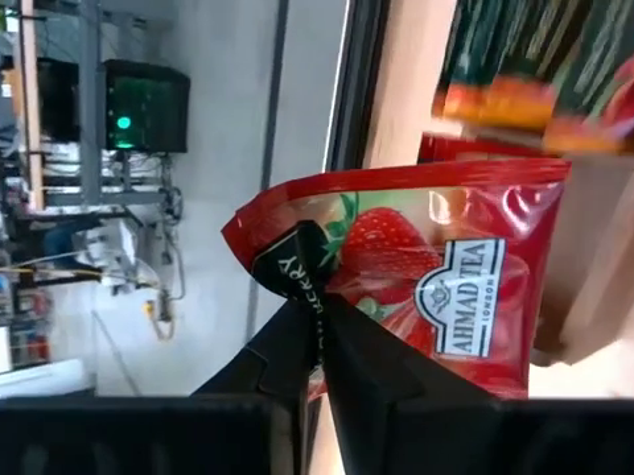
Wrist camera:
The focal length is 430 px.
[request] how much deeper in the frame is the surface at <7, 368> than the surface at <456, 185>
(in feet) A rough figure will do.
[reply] 11
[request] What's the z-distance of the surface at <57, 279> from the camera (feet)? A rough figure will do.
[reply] 10
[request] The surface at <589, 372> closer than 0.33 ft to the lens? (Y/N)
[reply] N.
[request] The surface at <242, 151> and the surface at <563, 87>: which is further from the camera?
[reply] surface at <242, 151>
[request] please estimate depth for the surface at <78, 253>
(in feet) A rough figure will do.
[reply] 10
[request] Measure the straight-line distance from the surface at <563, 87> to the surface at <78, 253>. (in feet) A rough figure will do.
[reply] 11
